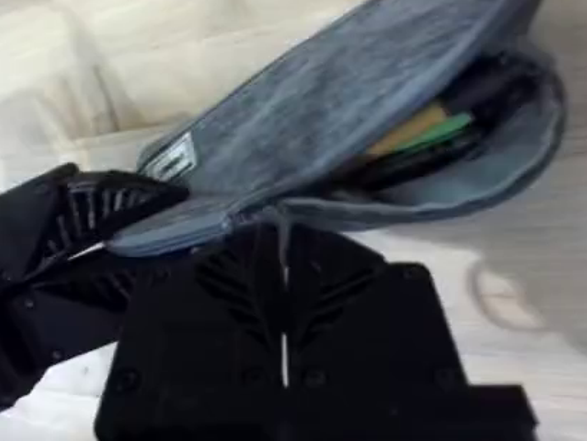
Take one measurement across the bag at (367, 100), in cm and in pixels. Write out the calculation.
Physical size ≈ 17.6 cm
Edge pixels: (183, 126), (556, 75)
Size in the image = √((556 − 183)² + (126 − 75)²) = 376 px
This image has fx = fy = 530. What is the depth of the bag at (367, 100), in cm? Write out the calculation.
Depth = focal length × physical size / size in the image = 530 × 17.6 / 376 = 24.8 cm
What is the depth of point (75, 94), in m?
0.360
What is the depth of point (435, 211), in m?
0.221
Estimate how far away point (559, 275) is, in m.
0.272
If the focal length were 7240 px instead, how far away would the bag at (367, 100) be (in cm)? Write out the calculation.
Depth = focal length × physical size / size in the image = 7240 × 17.6 / 376 = 338.9 cm
